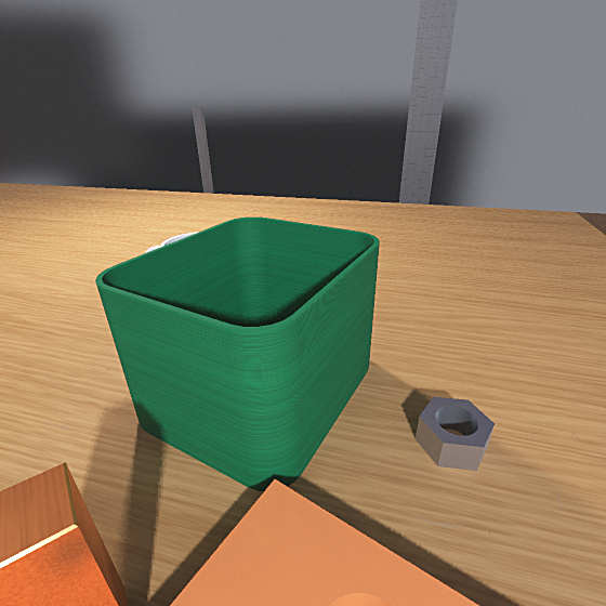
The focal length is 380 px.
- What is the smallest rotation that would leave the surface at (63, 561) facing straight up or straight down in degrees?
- 90 degrees.
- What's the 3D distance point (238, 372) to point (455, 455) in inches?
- 5.5 inches.
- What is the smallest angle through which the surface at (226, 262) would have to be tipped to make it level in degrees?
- 90 degrees.
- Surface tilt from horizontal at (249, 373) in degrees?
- 90 degrees.
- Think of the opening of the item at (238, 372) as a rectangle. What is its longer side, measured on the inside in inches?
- 5.8 inches.
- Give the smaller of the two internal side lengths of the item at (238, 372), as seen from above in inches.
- 4.9 inches.
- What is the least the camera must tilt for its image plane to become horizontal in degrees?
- 62 degrees.
